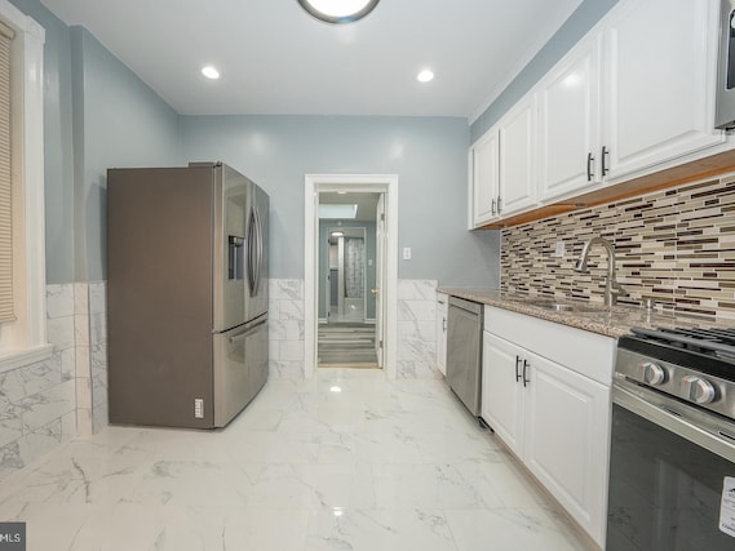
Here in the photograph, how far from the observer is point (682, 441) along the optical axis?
36.5 inches

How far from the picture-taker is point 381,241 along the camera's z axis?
367 centimetres

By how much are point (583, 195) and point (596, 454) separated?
1291mm

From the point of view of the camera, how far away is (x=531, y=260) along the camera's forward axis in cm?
285

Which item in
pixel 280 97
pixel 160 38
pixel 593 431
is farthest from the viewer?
pixel 280 97

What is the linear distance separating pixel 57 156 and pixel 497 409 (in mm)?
3050

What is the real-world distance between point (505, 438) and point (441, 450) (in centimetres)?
39

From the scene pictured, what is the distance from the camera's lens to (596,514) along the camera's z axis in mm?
1258

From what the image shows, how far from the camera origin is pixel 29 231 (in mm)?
1726

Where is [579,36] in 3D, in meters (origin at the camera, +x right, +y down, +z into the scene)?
(1.15, -1.30, 1.90)

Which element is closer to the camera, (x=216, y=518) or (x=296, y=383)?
(x=216, y=518)

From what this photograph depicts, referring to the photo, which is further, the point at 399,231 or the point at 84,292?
the point at 399,231

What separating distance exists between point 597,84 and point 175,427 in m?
3.15

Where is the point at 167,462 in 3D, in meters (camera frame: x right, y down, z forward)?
(-1.14, 1.06, 1.85)

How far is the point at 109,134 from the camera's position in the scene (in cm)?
223

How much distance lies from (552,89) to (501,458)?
2.17 m

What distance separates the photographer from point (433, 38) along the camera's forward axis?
2198 mm

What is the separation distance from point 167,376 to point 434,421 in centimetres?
188

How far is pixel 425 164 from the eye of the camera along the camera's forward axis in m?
3.34

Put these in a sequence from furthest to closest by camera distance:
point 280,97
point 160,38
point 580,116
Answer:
point 280,97 > point 160,38 > point 580,116

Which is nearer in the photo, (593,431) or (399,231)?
(593,431)

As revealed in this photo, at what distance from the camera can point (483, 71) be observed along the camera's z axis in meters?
2.61

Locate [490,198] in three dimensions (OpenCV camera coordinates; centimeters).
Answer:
(101, -64, 286)
